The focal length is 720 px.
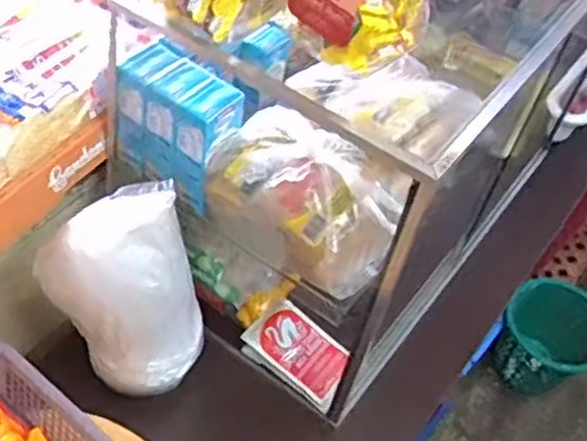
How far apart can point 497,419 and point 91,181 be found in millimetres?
1247

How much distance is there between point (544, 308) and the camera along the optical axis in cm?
168.9

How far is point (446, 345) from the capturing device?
1.675m

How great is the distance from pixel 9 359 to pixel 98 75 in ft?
0.977

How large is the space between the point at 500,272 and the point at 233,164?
3.493 feet

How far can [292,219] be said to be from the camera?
66.2 cm

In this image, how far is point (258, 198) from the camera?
0.670 m

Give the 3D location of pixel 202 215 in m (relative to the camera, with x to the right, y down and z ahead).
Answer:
(-0.096, -0.005, 0.750)

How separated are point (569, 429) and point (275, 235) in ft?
4.470

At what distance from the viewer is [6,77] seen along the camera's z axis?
0.702 metres

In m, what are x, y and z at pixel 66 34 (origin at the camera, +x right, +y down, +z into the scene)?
(-0.243, -0.198, 0.763)

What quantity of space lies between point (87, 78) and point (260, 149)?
0.197 metres

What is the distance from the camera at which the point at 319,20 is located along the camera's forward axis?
56.7 centimetres

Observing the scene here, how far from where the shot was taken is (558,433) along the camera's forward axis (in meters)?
1.753

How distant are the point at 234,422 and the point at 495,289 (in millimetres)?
939

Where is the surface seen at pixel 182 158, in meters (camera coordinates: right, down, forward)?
(-0.110, -0.061, 0.709)

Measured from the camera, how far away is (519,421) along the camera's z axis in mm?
1739

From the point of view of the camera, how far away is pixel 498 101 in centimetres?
56.1

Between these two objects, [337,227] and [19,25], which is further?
[19,25]
